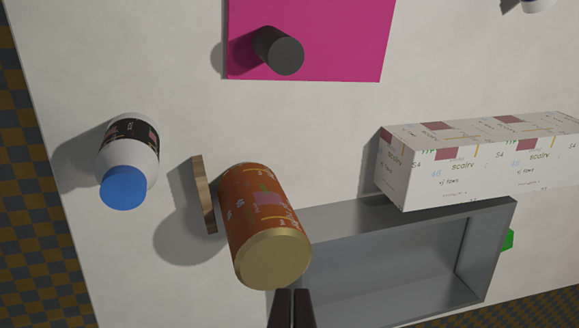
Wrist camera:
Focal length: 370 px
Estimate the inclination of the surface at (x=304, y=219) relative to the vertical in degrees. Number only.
0
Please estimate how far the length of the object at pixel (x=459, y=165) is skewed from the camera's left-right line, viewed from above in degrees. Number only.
2
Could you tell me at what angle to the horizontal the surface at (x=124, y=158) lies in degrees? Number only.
64
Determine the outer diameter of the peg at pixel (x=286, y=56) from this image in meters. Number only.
0.029
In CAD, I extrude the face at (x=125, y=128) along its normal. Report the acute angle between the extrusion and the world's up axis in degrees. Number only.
90
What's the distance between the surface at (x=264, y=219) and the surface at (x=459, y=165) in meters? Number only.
0.219
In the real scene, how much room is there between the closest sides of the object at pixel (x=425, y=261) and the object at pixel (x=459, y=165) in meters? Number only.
0.014
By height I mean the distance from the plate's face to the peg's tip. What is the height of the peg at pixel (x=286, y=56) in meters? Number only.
0.060
